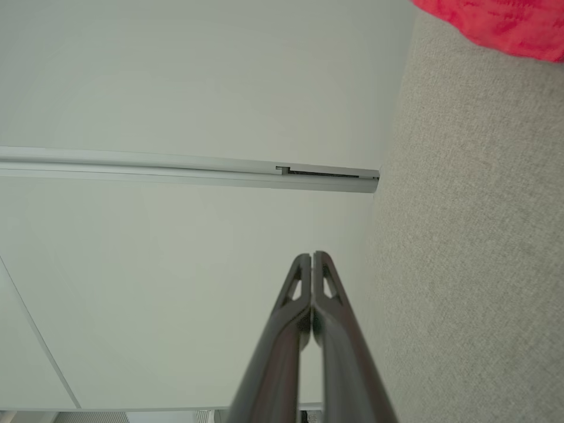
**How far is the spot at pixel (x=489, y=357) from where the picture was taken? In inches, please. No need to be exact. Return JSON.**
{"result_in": 6}

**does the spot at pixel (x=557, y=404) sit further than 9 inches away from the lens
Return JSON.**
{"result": false}

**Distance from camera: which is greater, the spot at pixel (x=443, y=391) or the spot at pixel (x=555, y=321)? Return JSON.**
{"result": "spot at pixel (x=443, y=391)"}

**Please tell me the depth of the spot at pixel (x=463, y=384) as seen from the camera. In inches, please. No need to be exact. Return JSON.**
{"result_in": 7}

